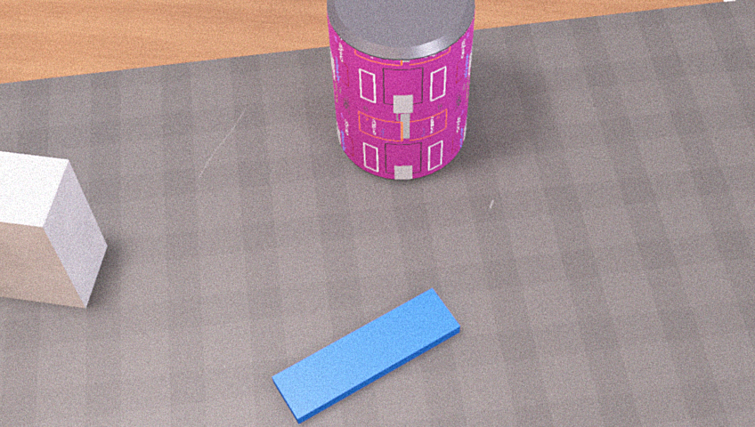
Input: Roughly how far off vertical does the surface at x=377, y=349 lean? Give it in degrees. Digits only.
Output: 90
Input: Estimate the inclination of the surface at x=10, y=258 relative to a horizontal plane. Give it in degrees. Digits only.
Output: 90
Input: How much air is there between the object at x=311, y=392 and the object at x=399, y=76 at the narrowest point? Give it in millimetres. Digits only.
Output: 72
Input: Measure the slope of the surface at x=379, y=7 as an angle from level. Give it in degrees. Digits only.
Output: 0
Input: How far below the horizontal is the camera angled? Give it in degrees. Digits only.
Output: 57
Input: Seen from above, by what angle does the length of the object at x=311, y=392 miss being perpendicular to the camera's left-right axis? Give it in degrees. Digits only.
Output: 61
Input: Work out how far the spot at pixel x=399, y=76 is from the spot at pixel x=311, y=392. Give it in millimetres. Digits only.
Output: 162
